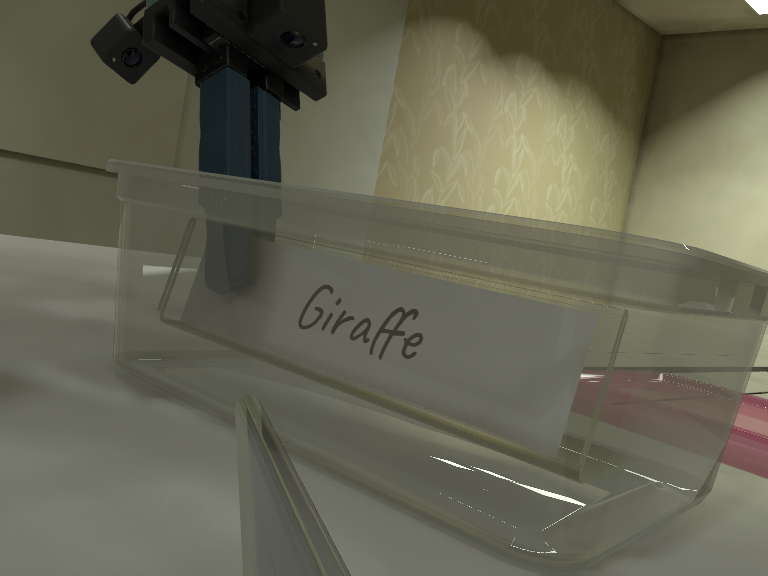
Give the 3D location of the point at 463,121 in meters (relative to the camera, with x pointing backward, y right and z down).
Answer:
(-3.853, 0.417, -0.873)

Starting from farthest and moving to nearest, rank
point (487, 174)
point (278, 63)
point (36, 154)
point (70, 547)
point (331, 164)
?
point (487, 174)
point (331, 164)
point (36, 154)
point (278, 63)
point (70, 547)

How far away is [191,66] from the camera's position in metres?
0.334

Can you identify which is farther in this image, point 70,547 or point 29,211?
point 29,211

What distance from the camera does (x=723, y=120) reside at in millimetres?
4760

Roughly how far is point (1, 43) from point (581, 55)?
332.5 centimetres

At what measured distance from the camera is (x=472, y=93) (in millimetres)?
3862

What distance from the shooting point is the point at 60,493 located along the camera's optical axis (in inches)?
7.23

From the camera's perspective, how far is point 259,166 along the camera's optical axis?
31.8 cm

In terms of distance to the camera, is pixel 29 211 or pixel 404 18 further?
pixel 404 18

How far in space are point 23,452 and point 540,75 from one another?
4343mm

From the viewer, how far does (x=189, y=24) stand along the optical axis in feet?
1.041

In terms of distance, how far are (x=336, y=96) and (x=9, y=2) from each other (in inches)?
52.78

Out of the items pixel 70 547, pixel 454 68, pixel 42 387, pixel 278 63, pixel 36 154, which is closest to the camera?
pixel 70 547

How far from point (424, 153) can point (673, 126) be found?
2.231 m

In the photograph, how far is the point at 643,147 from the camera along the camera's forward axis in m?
5.136

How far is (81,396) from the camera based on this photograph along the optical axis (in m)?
0.268

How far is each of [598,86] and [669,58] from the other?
769 mm

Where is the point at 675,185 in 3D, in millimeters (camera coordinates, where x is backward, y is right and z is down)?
(-4953, 1965, -691)

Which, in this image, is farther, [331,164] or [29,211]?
[331,164]

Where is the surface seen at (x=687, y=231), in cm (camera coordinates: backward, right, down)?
(-487.2, 201.2, -37.5)

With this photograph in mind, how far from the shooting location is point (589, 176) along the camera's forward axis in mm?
4785

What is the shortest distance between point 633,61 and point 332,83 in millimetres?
2635
